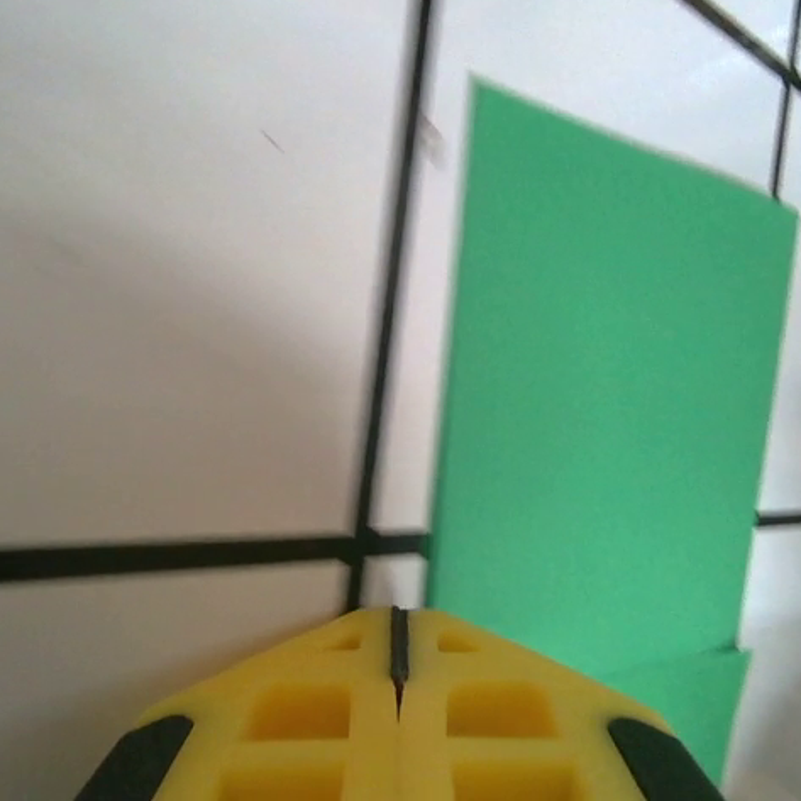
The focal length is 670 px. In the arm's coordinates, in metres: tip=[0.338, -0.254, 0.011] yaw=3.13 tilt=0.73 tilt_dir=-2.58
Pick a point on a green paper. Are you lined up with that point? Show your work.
Green paper: pixel (624, 271)
Where the gripper would land, going straight down: (389, 636)
Error right in the picture ≈ 0.049 m
Error up in the picture ≈ 0.055 m
Picture right, in the arm's axes = (cos(yaw), sin(yaw)) = (cos(3.13), sin(3.13)) = (-1.000, 0.012)
Picture up, in the arm's axes = (-sin(yaw), cos(yaw)) = (-0.012, -1.000)
Move = error right × picture right + error up × picture up = 0.049 × (-1.000, 0.012) + 0.055 × (-0.012, -1.000) = (-0.050, -0.054) m
Target = tip + move = (0.338, -0.254) + (-0.050, -0.054) = (0.288, -0.308) m
Distance to move = √((-0.050)² + (-0.054)²) = 0.074 m
Lined up (within 0.02 m)? 0.074 ≥ 0.02, so no
